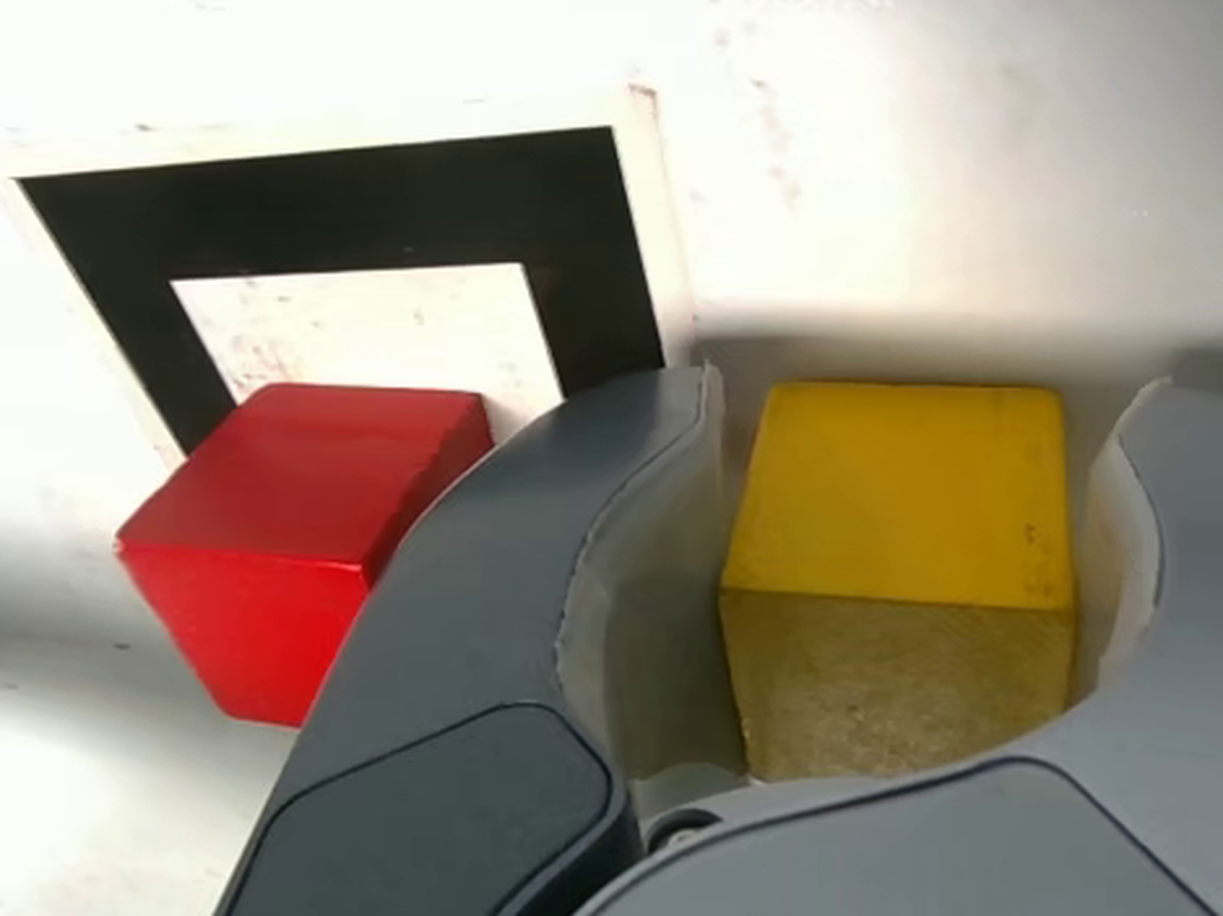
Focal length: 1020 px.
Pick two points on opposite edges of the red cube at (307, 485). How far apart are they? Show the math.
Actual span ≈ 5.0 cm
Edge pixels: (188, 659), (374, 388)
Span in the image = √((374 − 188)² + (659 − 388)²) = 329 px
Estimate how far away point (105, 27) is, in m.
0.134
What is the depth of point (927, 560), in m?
0.115
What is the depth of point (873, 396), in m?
0.139
